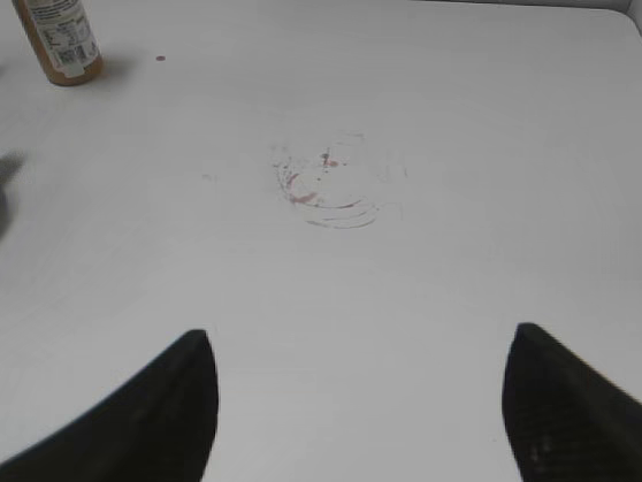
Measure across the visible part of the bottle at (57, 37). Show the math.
Actual span ≈ 4.9 cm
Opposite edges: (34, 47), (88, 24)
Span in the image = sqrt((88 - 34)^2 + (47 - 24)^2) = 59 px
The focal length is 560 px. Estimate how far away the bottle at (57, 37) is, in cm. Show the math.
Depth = focal length * actual span / span in the image = 560 * 4.9 / 59 = 46.5 cm
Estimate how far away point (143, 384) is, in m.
0.093
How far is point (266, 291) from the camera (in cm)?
37.5
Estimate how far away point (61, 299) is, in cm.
36.6
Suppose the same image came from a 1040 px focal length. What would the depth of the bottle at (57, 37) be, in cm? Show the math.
Depth = focal length * actual span / span in the image = 1040 * 4.9 / 59 = 86.4 cm
